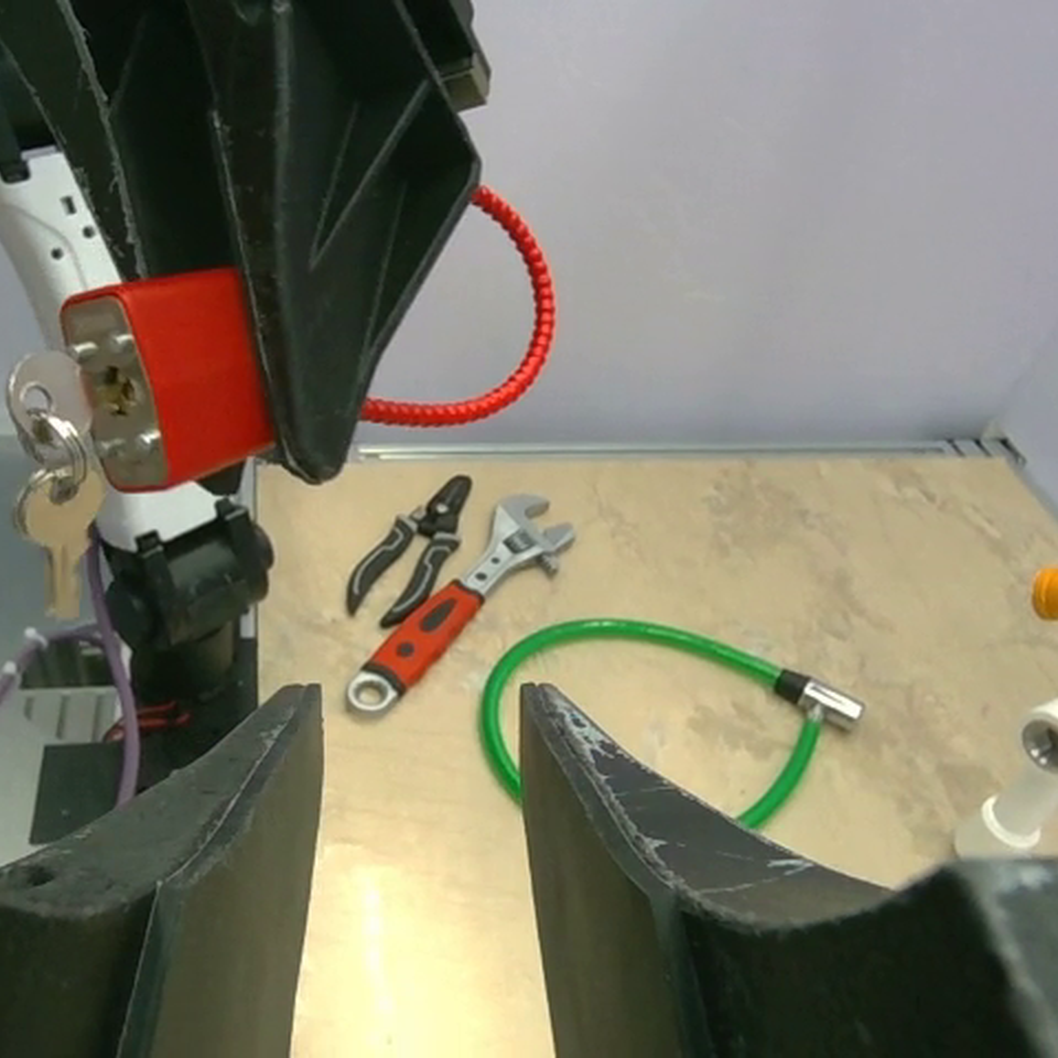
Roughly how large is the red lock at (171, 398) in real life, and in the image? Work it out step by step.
Real size ≈ 3.2 cm
Opposite edges: (146, 280), (189, 478)
Size in pixels = √((189 - 146)² + (478 - 280)²) = 203 px
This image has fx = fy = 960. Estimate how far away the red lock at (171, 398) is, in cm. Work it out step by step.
Depth = focal length · real size / size in pixels = 960 · 3.2 / 203 = 15.1 cm
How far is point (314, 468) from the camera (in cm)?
17.4
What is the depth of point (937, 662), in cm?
71.0
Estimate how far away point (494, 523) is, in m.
0.755
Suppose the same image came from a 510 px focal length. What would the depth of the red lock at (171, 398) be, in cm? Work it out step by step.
Depth = focal length · real size / size in pixels = 510 · 3.2 / 203 = 8.0 cm
